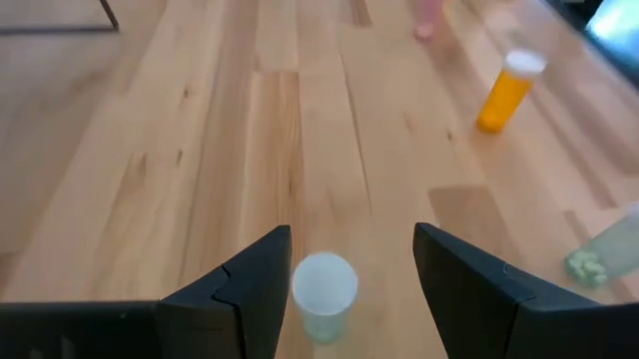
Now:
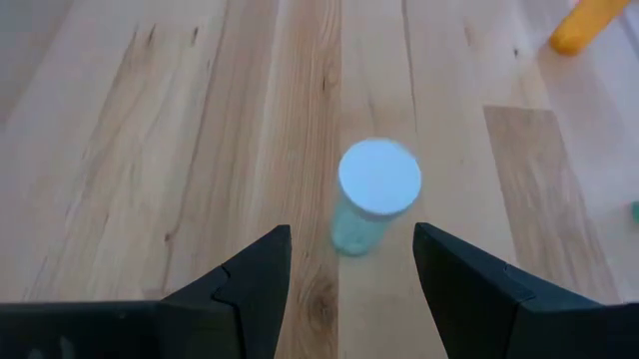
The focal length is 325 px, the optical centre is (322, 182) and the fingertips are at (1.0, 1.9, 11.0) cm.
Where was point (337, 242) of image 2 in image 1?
[309, 333]
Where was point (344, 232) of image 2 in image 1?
[313, 326]
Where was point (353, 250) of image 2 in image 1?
[323, 338]
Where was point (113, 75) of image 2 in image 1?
[112, 200]
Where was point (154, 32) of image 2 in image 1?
[146, 159]
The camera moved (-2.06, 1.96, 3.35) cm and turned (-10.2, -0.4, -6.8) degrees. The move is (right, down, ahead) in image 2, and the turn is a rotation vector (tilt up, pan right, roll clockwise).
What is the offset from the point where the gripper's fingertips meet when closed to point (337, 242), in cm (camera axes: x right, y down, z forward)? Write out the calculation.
Match in image 1: (309, 333)
Lens distortion: small
With the camera's turn undone = (309, 333) rotated by (10.2, 0.4, 6.8) degrees = (299, 265)
Shift in x = 299 − 337 = -38 px
Pixels from centre = 299 − 322 = -23 px
Depth = (focal length × move right − pixels from centre × move ahead) ÷ shift = (325 × (-2.06) − (-23) × 3.35) ÷ (-38) = (-669.5 − (-77.05)) ÷ (-38) = -592.45 ÷ (-38) = 15.6 cm
Right of the camera = (x − centre x) × depth ÷ focal length = (337 − 322) × 15.6 ÷ 325 = 0.7 cm
Down from the camera = (y − centre y) × depth ÷ focal length = (242 − 182) × 15.6 ÷ 325 = 2.9 cm
From the fingertips = (right, down, depth) − fingertips = (0.7, 2.9, 15.6) − (1.0, 1.9, 11.0) = (-0.3, 1.0, 4.6) cm
Would the fingertips close on that exact spot? no
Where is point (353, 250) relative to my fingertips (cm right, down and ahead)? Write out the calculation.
Match in image 1: (323, 338)
Lens distortion: small
With the camera's turn undone = (323, 338) rotated by (10.2, 0.4, 6.8) degrees = (311, 271)
Shift in x = 311 − 353 = -42 px
Pixels from centre = 311 − 322 = -11 px
Depth = (focal length × move right − pixels from centre × move ahead) ÷ shift = (325 × (-2.06) − (-11) × 3.35) ÷ (-42) = (-669.5 − (-36.85)) ÷ (-42) = -632.65 ÷ (-42) = 15.1 cm
Right of the camera = (x − centre x) × depth ÷ focal length = (353 − 322) × 15.1 ÷ 325 = 1.4 cm
Down from the camera = (y − centre y) × depth ÷ focal length = (250 − 182) × 15.1 ÷ 325 = 3.2 cm
From the fingertips = (right, down, depth) − fingertips = (1.4, 3.2, 15.1) − (1.0, 1.9, 11.0) = (0.4, 1.3, 4.1) cm
Would the fingertips close on that exact spot? no
